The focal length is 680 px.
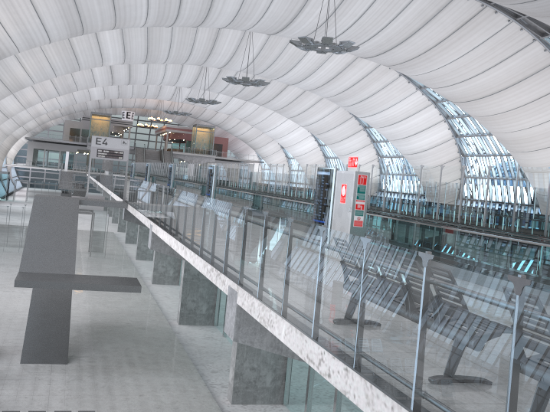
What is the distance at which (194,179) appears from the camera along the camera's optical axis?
48.2 metres

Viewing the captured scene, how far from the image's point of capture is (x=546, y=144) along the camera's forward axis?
5073 cm

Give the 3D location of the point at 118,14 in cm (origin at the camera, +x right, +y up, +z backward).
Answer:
(-969, 1182, -4139)

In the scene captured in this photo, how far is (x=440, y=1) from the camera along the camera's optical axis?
137 feet

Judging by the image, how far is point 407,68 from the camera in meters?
50.3

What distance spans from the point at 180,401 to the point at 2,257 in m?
27.6

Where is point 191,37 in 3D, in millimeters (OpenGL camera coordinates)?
(-7217, 14526, -57734)

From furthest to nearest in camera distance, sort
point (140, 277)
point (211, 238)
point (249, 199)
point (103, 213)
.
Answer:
point (103, 213) > point (140, 277) > point (249, 199) > point (211, 238)

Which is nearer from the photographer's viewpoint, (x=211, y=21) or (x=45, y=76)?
(x=211, y=21)

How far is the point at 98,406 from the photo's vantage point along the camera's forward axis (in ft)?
60.1

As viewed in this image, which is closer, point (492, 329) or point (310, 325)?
point (492, 329)

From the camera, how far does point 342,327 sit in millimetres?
5766

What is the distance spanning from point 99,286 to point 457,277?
1724cm

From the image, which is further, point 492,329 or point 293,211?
point 293,211

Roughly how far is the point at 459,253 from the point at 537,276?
86.6 inches

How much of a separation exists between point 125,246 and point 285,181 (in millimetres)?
30634

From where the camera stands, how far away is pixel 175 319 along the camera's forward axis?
99.2 ft

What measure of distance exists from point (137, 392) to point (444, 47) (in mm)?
34185

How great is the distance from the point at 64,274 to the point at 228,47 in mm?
41859

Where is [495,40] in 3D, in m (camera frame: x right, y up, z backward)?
(14.52, 10.85, -44.38)

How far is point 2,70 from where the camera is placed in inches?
2159

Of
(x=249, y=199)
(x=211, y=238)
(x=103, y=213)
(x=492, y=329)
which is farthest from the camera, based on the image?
(x=103, y=213)

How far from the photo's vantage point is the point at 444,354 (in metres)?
4.25
